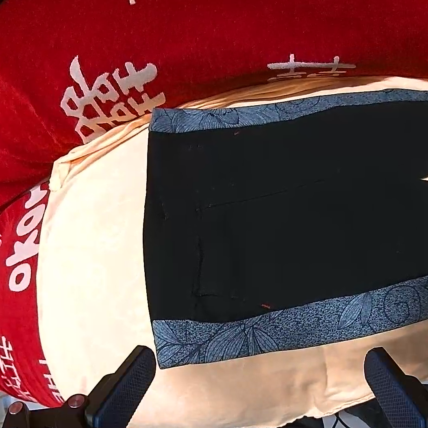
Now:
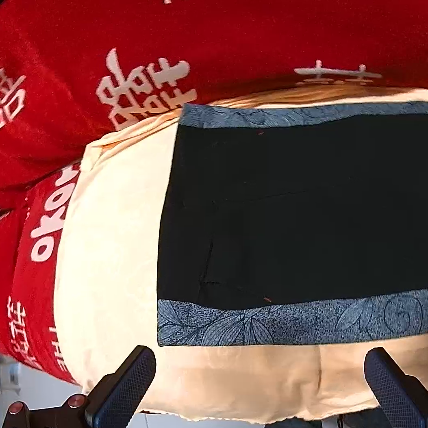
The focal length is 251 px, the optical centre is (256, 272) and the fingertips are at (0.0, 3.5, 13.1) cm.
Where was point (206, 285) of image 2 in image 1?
[202, 299]
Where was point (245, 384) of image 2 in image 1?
[252, 393]
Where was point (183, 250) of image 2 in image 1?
[171, 265]
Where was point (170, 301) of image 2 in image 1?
[165, 321]
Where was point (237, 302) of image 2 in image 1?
[235, 312]
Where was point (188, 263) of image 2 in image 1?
[179, 278]
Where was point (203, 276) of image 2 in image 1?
[196, 289]
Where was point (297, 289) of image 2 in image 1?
[296, 291]
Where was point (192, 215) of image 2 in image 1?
[176, 226]
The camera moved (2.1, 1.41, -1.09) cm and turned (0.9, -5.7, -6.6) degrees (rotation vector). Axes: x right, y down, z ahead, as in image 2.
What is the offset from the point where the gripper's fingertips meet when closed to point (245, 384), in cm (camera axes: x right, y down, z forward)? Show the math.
In image 1: (252, 393)
Lens distortion: significant, but it mostly cancels in the depth
With the camera's turn undone = (252, 393) rotated by (-0.9, 5.7, 6.6) degrees = (263, 398)
Parallax in x = 263 - 245 = 18 px
Pixels from centre = 263 - 256 = 7 px
Depth = (focal length × move right - pixels from centre × move ahead) / parallax = (251 × 2.1 - 7 × (-1.09)) / 18 = (527.1 - (-7.63)) / 18 = 534.73 / 18 = 29.7 cm
Right of the camera ≈ -1.4 cm
Down from the camera ≈ 14.3 cm
Offset = (right, down, depth) - fingertips = (-1.4, 14.3, 29.7) - (0.0, 3.5, 13.1) = (-1.4, 10.8, 16.6) cm
Would closing now pinch that exact spot? no
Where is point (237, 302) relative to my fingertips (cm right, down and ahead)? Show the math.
In image 1: (235, 312)
Lens distortion: small
With the camera's turn undone = (235, 312) rotated by (-0.9, 5.7, 6.6) degrees = (255, 315)
Parallax in x = 255 - 237 = 18 px
Pixels from centre = 255 - 256 = -1 px
Depth = (focal length × move right - pixels from centre × move ahead) / parallax = (251 × 2.1 - (-1) × (-1.09)) / 18 = (527.1 - 1.09) / 18 = 526.01 / 18 = 29.2 cm
Right of the camera = (x - centre x) × depth / focal length = (237 - 256) × 29.2 / 251 = -2.2 cm
Down from the camera = (y - centre y) × depth / focal length = (302 - 272) × 29.2 / 251 = 3.5 cm
Offset = (right, down, depth) - fingertips = (-2.2, 3.5, 29.2) - (0.0, 3.5, 13.1) = (-2.2, 0.0, 16.1) cm
Would closing now pinch that exact spot? no
